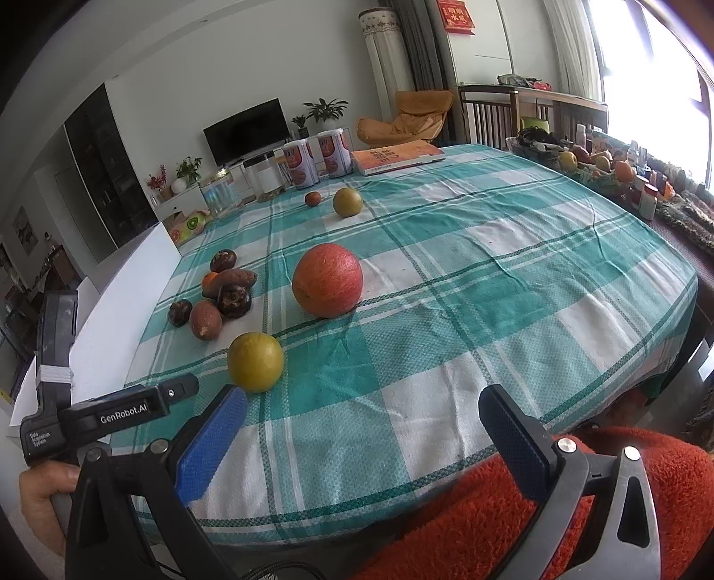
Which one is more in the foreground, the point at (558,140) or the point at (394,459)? The point at (394,459).
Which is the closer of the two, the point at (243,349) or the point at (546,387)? The point at (546,387).
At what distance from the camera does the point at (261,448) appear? 7.1 inches.
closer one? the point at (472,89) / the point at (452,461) The point at (452,461).
